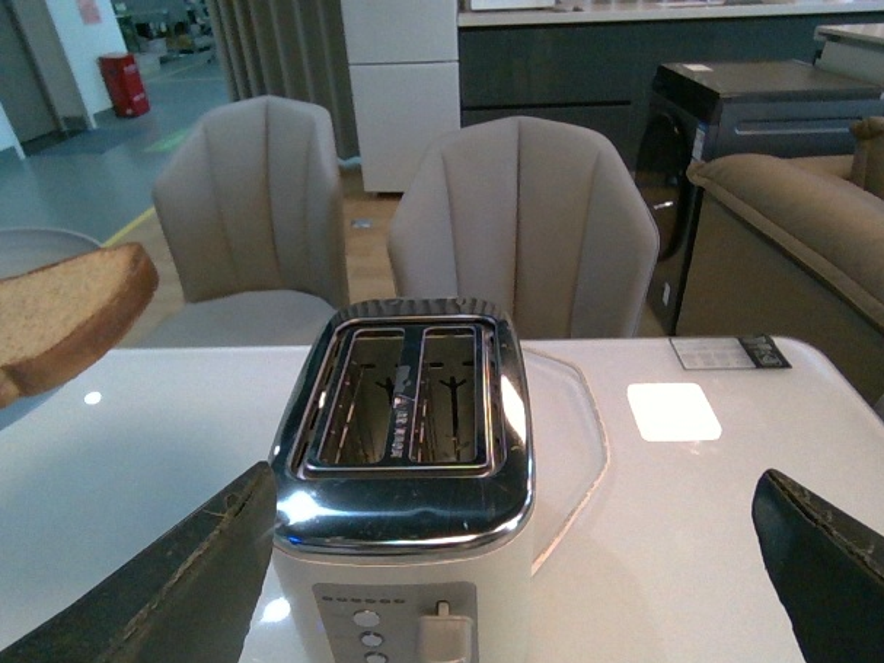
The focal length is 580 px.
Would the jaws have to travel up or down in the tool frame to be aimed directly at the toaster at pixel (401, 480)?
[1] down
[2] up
1
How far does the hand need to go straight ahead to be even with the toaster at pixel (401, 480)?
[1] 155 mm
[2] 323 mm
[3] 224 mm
1
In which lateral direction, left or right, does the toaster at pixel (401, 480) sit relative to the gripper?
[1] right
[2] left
2
